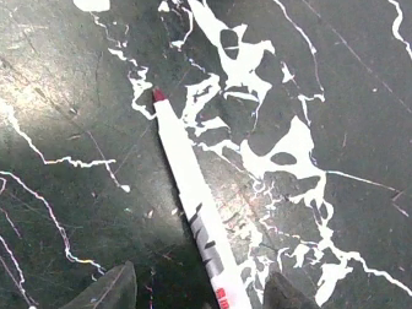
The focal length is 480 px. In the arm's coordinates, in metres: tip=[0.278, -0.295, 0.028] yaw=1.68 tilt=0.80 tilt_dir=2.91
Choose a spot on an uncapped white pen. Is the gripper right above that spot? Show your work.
Uncapped white pen: pixel (214, 261)
Spot straight below the gripper: (183, 272)
Error right in the image: about 0.008 m
Error up in the image: about 0.005 m
Image right, in the arm's axes = (cos(yaw), sin(yaw)) = (cos(1.68), sin(1.68)) = (-0.109, 0.994)
Image up, in the arm's axes = (-sin(yaw), cos(yaw)) = (-0.994, -0.109)
Move = error right * image right + error up * image up = 0.008 * (-0.109, 0.994) + 0.005 * (-0.994, -0.109) = (-0.006, 0.007) m
New position = tip + move = (0.278, -0.295) + (-0.006, 0.007) = (0.272, -0.288) m
Distance to move = sqrt((-0.006)^2 + 0.007^2) = 0.009 m
Lined up (within 0.02 m)? 0.009 < 0.02, so yes
